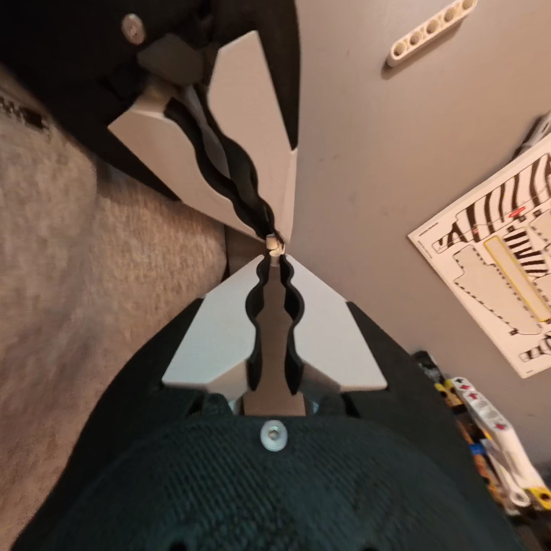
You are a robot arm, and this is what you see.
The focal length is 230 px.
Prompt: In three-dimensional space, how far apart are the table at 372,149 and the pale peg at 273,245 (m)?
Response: Just about 0.085 meters.

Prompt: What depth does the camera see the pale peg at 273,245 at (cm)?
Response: It's 15.2 centimeters away.

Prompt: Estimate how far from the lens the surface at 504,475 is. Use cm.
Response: Estimated at 12.1 centimeters.

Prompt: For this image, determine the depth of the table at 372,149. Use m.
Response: 0.142 meters or so.

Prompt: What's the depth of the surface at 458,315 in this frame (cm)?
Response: 16.7 centimeters from the camera.

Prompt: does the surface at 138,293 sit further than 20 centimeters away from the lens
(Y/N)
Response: N.

